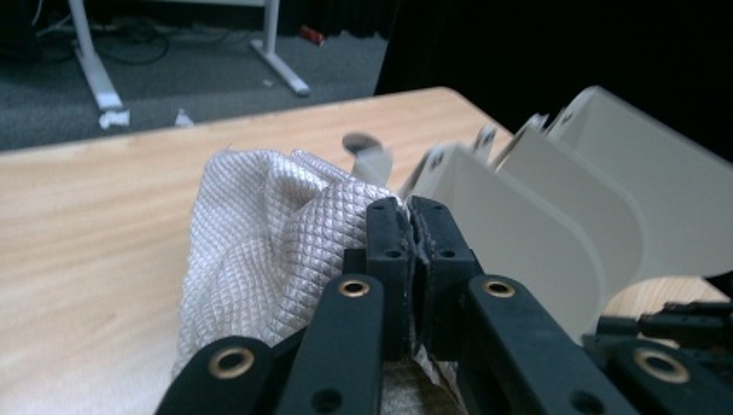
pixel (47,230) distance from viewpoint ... 25.7 centimetres
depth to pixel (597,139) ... 25.9 centimetres
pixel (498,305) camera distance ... 6.7 centimetres
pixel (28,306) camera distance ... 22.1 centimetres
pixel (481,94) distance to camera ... 123.3 centimetres
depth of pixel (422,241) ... 9.1 centimetres
